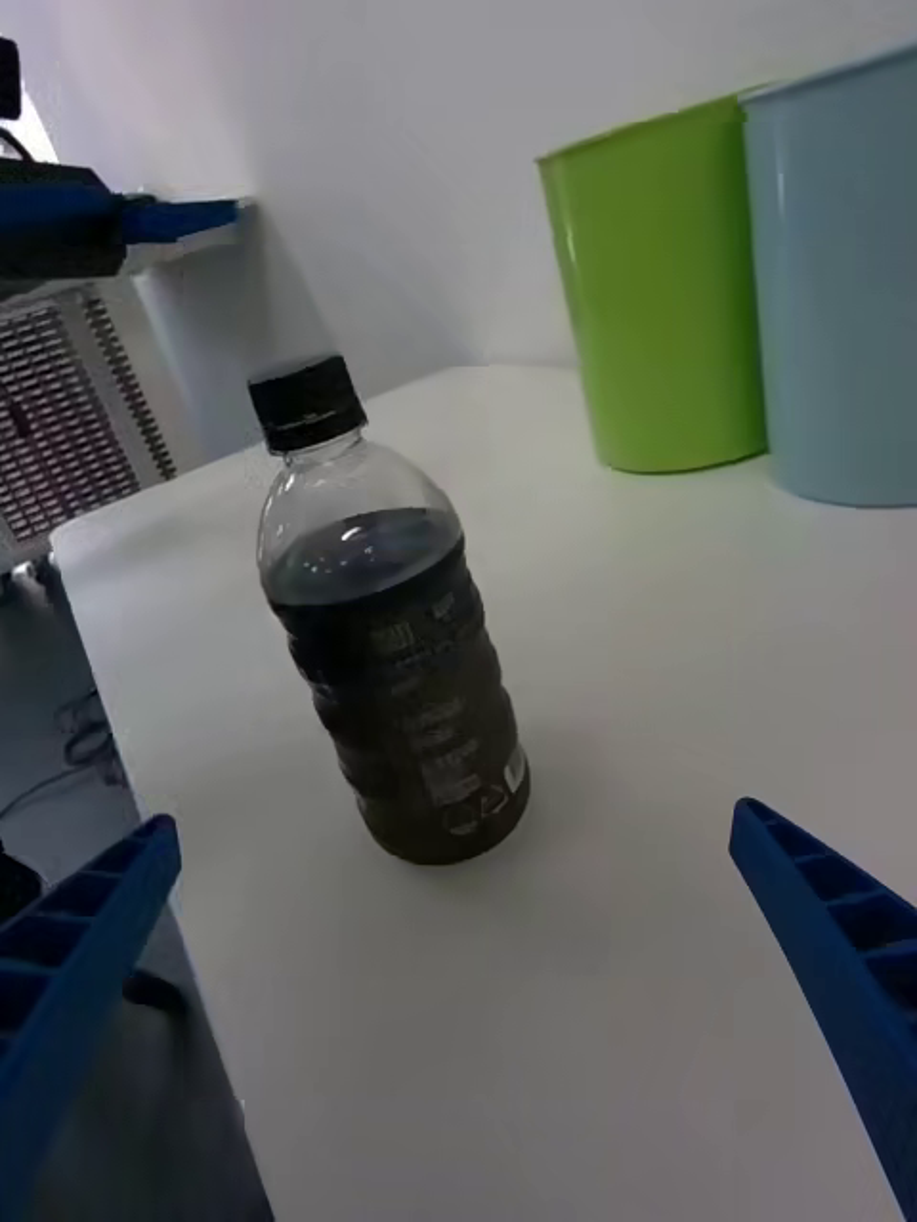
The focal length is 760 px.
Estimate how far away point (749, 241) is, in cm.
45.9
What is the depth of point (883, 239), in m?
0.358
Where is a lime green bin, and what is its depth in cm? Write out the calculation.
Position in the image: (654, 252)
Opposite edges: (637, 125), (703, 466)
Span in pixels = sqrt((703 - 637)**2 + (466 - 125)**2) = 347 px
True span ~ 21.7 cm
Distance = focal length * true span / span in pixels = 760 * 21.7 / 347 = 47.5 cm
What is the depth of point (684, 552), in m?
0.440
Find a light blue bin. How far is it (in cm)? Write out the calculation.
Position in the image: (831, 184)
Opposite edges: (829, 73), (829, 501)
Span in pixels = 501 - 73 = 428 px
True span ~ 21.4 cm
Distance = focal length * true span / span in pixels = 760 * 21.4 / 428 = 38.0 cm
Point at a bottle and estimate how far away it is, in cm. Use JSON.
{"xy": [371, 583], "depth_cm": 22.4}
